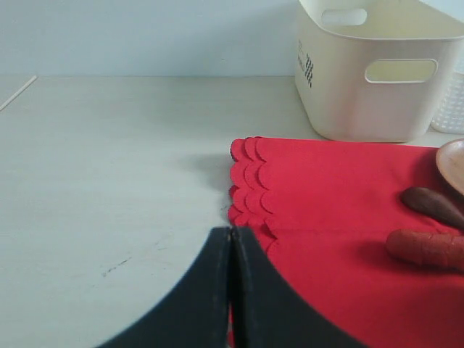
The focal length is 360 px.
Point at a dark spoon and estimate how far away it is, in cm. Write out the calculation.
Location: (424, 201)
Edge pixels: (430, 217), (440, 193)
Size in pixels = √((440 - 430)² + (217 - 193)²) = 26 px
Real size ≈ 2.7 cm
Depth = focal length × real size / size in pixels = 360 × 2.7 / 26 = 37.4 cm
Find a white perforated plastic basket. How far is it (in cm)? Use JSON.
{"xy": [448, 119], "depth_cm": 47.6}
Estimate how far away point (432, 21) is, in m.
0.490
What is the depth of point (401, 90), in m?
0.426
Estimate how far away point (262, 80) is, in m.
0.651
